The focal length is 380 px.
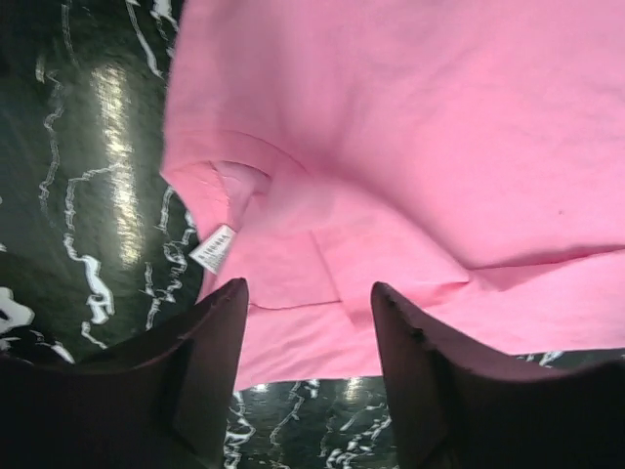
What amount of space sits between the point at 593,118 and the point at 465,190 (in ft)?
0.317

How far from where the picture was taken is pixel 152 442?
6.4cm

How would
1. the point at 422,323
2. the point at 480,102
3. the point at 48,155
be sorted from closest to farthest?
the point at 422,323
the point at 48,155
the point at 480,102

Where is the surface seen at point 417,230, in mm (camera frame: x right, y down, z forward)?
(71, -6, 263)

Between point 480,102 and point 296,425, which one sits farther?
point 296,425

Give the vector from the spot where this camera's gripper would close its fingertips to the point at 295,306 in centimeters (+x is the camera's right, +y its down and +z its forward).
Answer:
(-1.1, 2.9, 11.8)

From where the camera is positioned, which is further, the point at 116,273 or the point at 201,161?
the point at 116,273

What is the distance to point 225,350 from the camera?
0.360 feet

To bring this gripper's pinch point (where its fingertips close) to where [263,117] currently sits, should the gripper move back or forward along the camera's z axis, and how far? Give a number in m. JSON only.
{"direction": "forward", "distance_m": 0.053}

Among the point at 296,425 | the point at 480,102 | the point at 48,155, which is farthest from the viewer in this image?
the point at 296,425

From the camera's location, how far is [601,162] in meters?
0.273

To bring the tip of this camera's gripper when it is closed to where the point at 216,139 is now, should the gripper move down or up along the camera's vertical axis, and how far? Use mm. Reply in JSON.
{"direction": "up", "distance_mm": 72}

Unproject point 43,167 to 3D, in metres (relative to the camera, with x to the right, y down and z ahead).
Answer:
(-0.137, -0.036, 0.191)

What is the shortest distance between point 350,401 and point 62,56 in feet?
1.090

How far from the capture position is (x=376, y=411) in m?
0.374

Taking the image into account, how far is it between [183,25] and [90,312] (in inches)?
7.06

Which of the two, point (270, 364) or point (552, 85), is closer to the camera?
point (552, 85)

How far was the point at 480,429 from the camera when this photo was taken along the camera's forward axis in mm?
62

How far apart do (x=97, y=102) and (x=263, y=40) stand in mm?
85

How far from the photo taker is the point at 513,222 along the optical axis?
0.928ft

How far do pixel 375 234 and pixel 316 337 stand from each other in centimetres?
9.2

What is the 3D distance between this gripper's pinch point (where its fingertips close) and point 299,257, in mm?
102

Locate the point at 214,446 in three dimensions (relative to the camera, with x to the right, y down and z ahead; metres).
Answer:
(-0.026, 0.055, 0.100)

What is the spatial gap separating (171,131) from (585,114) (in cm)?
26.0

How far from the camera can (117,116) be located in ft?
0.613

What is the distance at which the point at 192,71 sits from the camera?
18.4cm

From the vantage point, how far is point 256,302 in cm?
25.6
